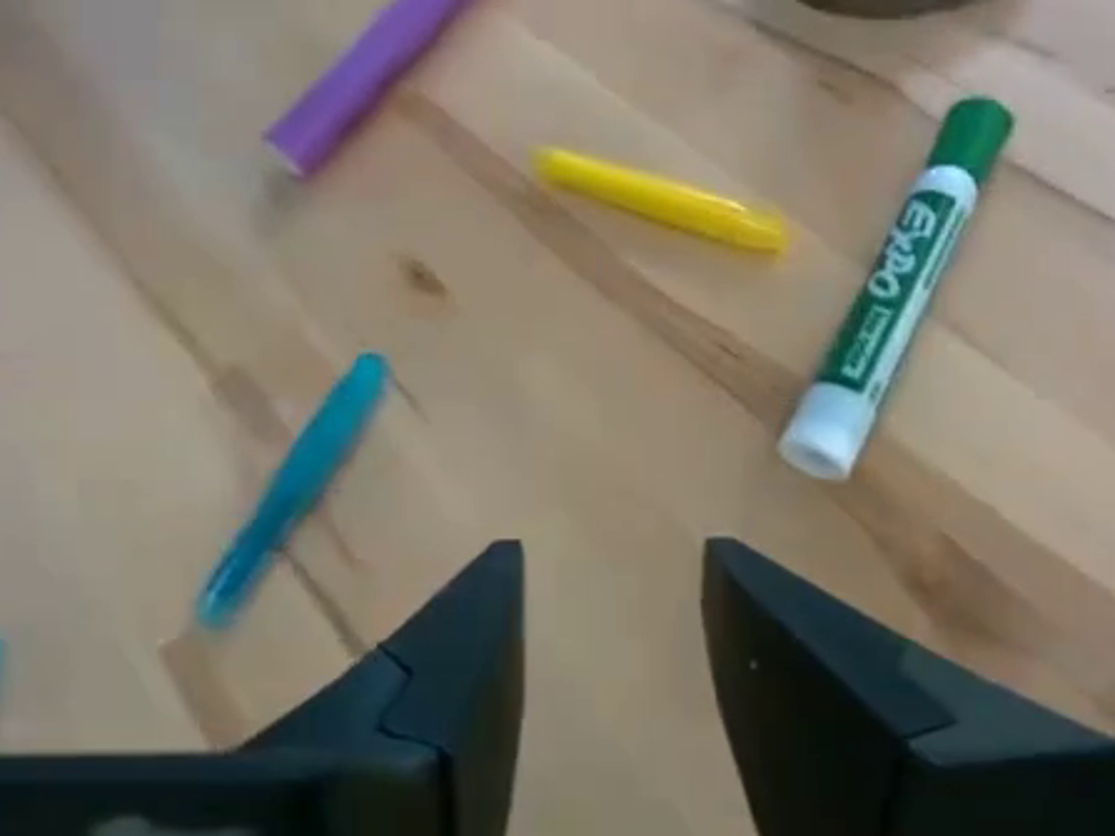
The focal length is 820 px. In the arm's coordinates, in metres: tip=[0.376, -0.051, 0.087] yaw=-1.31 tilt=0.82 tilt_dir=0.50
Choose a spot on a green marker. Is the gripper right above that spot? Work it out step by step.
Green marker: at (831, 425)
Where the gripper would land: (696, 687)
Offset right in the image ≈ 0.038 m
Offset up in the image ≈ 0.057 m
Image right, in the arm's axes = (cos(yaw), sin(yaw)) = (cos(-1.31), sin(-1.31)) = (0.258, -0.966)
Image up, in the arm's axes = (-sin(yaw), cos(yaw)) = (0.966, 0.258)
Move = offset right · image right + offset up · image up = 0.038 · (0.258, -0.966) + 0.057 · (0.966, 0.258) = (0.065, -0.022) m
Goal = tip + move = (0.376, -0.051) + (0.065, -0.022) = (0.441, -0.073) m
Distance to move = √(0.065² + (-0.022)²) = 0.069 m
Lined up (within 0.02 m)? 0.069 ≥ 0.02, so no
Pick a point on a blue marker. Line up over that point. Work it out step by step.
Blue marker: at (325, 440)
Where the gripper would land: (696, 687)
Offset right in the image ≈ -0.100 m
Offset up in the image ≈ 0.070 m
Image right, in the arm's axes = (cos(yaw), sin(yaw)) = (cos(-1.31), sin(-1.31)) = (0.258, -0.966)
Image up, in the arm's axes = (-sin(yaw), cos(yaw)) = (0.966, 0.258)
Move = offset right · image right + offset up · image up = -0.100 · (0.258, -0.966) + 0.070 · (0.966, 0.258) = (0.042, 0.115) m
Goal = tip + move = (0.376, -0.051) + (0.042, 0.115) = (0.418, 0.064) m
Distance to move = √(0.042² + 0.115²) = 0.122 m
Lined up already (within 0.02 m)? 0.122 ≥ 0.02, so no
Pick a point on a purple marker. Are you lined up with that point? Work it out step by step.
Purple marker: at (303, 136)
Where the gripper would land: (696, 687)
Offset right in the image ≈ -0.117 m
Offset up in the image ≈ 0.180 m
Image right, in the arm's axes = (cos(yaw), sin(yaw)) = (cos(-1.31), sin(-1.31)) = (0.258, -0.966)
Image up, in the arm's axes = (-sin(yaw), cos(yaw)) = (0.966, 0.258)
Move = offset right · image right + offset up · image up = -0.117 · (0.258, -0.966) + 0.180 · (0.966, 0.258) = (0.144, 0.159) m
Goal = tip + move = (0.376, -0.051) + (0.144, 0.159) = (0.520, 0.108) m
Distance to move = √(0.144² + 0.159²) = 0.215 m
Lined up (within 0.02 m)? 0.215 ≥ 0.02, so no
